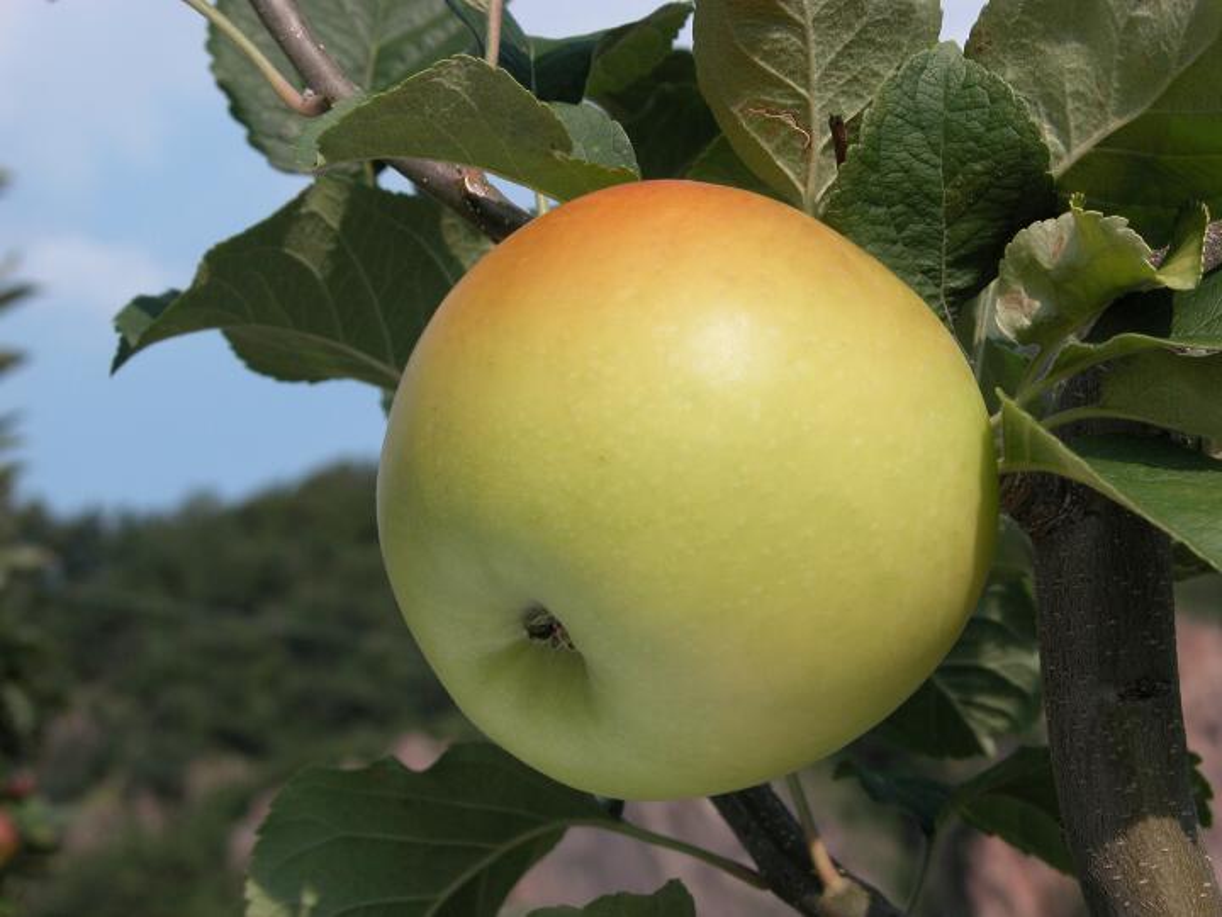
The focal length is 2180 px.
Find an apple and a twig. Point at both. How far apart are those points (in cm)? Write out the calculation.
Apple: at (684, 493), depth ≈ 24.5 cm
Twig: at (813, 836), depth ≈ 31.8 cm
Offset across the image ≈ 5.5 cm
Depth offset = 31.8 − 24.5 = 7.3 cm
Total distance = √(offset across the image² + depth offset²) = √(5.5² + 7.3²) = 9.1 cm
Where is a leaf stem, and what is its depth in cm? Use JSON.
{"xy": [686, 849], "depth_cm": 32.8}
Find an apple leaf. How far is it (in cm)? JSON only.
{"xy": [318, 286], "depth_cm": 33.8}
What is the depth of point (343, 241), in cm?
33.5
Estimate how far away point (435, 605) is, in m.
0.268
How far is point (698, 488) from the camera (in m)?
0.245
